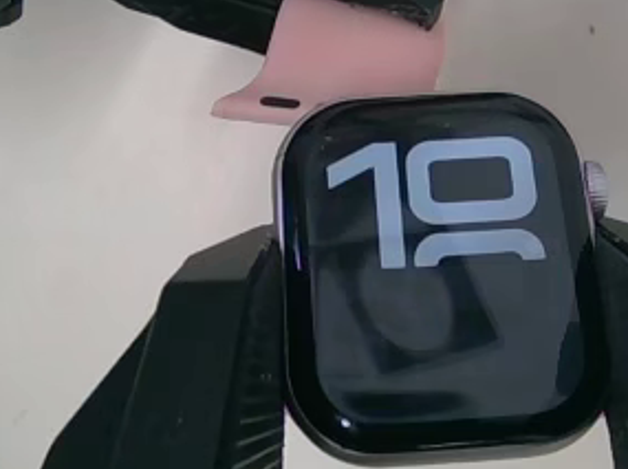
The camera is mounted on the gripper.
point <600, 192> observed depth (inches)	4.0
depth reading for point <42, 194> (inches)	9.4
point <309, 159> camera depth (inches)	3.7
Distance (point <424, 448>, point <600, 192>) (inches)	1.5
